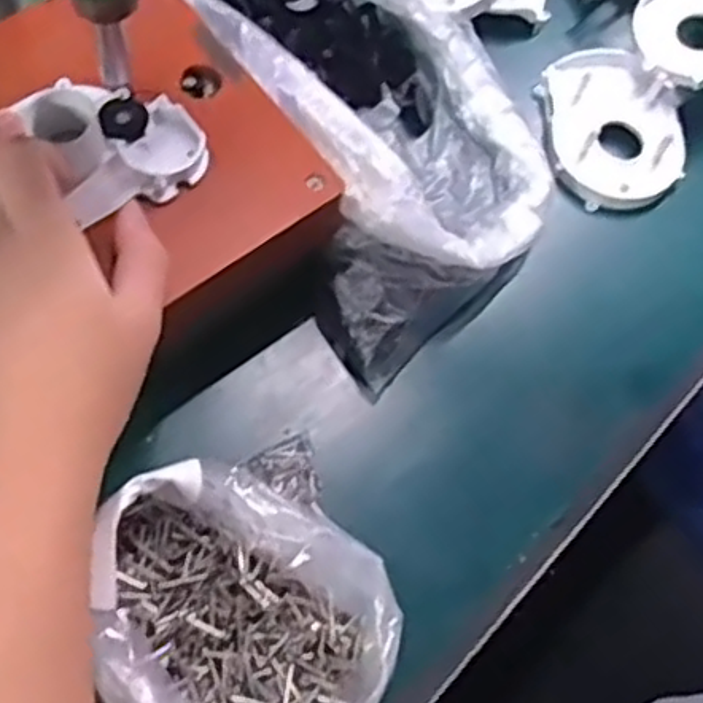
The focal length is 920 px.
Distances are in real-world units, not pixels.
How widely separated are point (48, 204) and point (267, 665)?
0.18 metres

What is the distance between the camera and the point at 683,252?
0.54 m

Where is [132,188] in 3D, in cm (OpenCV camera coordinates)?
(-8.5, -6.3, 34.9)

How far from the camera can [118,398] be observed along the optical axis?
0.31 metres

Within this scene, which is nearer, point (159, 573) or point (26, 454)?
point (26, 454)

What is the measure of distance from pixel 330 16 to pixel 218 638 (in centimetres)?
30.5

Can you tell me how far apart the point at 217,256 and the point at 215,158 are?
4.3 cm

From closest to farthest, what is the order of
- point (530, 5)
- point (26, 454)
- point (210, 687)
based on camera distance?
point (26, 454) → point (210, 687) → point (530, 5)

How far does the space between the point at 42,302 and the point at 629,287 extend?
0.38 m

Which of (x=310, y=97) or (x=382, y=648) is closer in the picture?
(x=382, y=648)

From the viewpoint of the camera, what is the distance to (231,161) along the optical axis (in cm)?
36.2

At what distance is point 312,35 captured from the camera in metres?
0.46

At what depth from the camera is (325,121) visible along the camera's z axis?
39.3cm

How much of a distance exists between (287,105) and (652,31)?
0.666 ft

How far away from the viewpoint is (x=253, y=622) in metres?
0.34

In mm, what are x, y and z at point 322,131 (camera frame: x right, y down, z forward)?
(-13, -95, 392)

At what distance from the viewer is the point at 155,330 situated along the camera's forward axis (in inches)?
12.70

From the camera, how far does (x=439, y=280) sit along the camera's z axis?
0.41 meters

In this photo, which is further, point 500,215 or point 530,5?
point 530,5

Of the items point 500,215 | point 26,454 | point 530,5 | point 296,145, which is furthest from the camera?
point 530,5

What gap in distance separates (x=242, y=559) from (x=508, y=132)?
0.25 meters

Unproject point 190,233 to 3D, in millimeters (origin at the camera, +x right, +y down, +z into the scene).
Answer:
(-62, -46, 350)

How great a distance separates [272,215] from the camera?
1.173 feet
